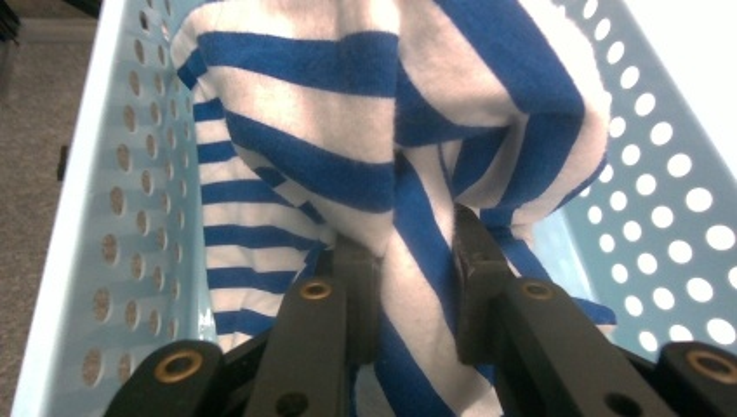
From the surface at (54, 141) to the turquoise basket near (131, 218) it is 106.7 cm.
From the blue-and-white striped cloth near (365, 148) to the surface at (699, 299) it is 14.8 cm.
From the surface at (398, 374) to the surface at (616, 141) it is 15.5 cm.
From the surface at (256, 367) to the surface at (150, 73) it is 12.6 cm.
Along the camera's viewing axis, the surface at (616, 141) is 17.3 cm out.
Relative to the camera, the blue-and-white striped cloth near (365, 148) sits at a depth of 7.5 cm.
